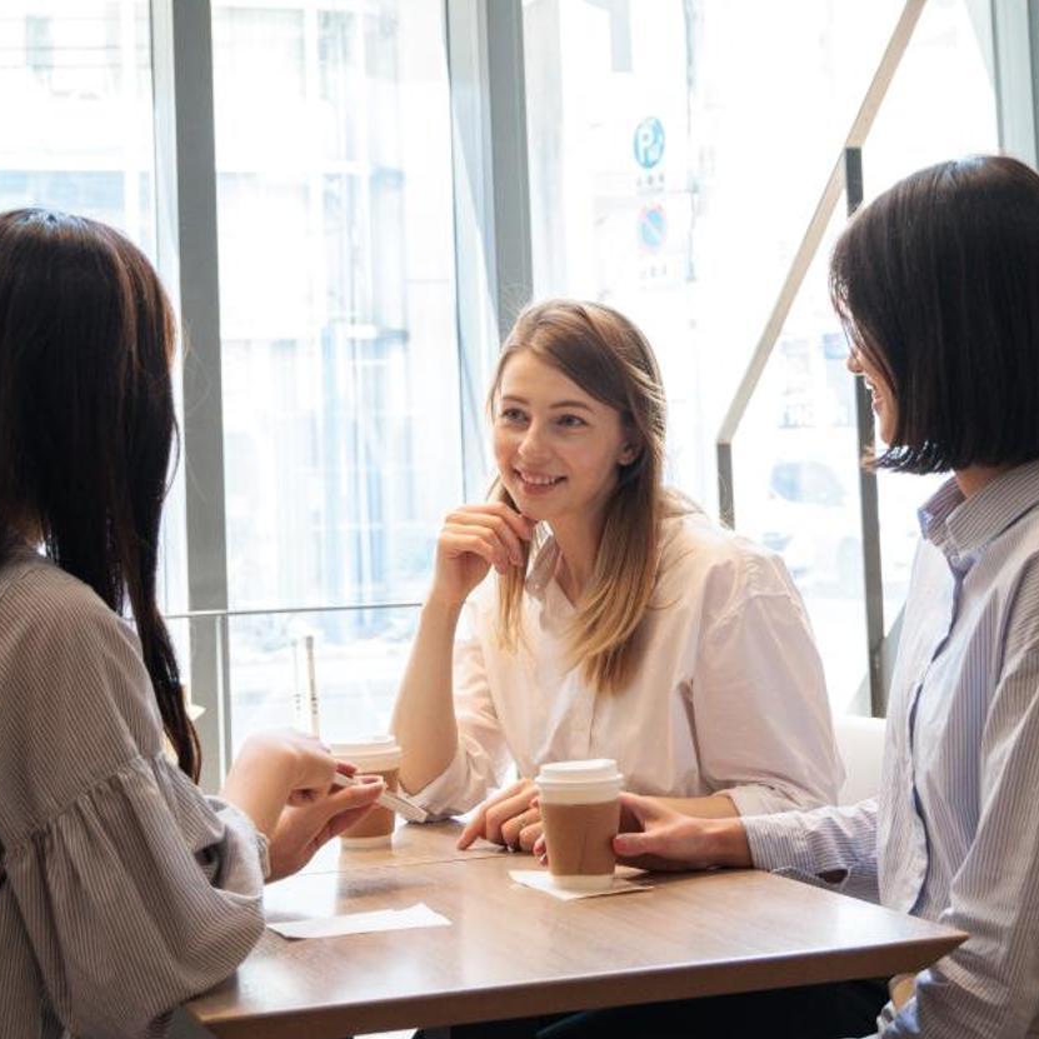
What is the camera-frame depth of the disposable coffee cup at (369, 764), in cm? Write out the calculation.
Edge pixels: (363, 738), (377, 842)
Physical size parallel to the image plane ~ 10.4 cm
Size in pixels = sqrt((377 - 363)**2 + (842 - 738)**2) = 105 px
Focal length ~ 2180 px
Depth = focal length * physical size / size in pixels = 2180 * 10.4 / 105 = 215.9 cm
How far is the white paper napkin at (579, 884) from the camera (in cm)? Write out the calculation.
Edge pixels: (511, 880), (648, 890)
Physical size parallel to the image plane ~ 12.1 cm
Size in pixels = sqrt((648 - 511)**2 + (890 - 880)**2) = 137 px
Depth = focal length * physical size / size in pixels = 2180 * 12.1 / 137 = 192.5 cm
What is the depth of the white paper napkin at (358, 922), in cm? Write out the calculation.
Edge pixels: (270, 931), (441, 914)
Physical size parallel to the image plane ~ 13.9 cm
Size in pixels = sqrt((441 - 270)**2 + (931 - 914)**2) = 172 px
Depth = focal length * physical size / size in pixels = 2180 * 13.9 / 172 = 176.2 cm
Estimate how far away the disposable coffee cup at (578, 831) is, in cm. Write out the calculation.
Edge pixels: (578, 760), (578, 889)
Physical size parallel to the image plane ~ 11.3 cm
Size in pixels = 889 - 760 = 129 px
Depth = focal length * physical size / size in pixels = 2180 * 11.3 / 129 = 191.0 cm
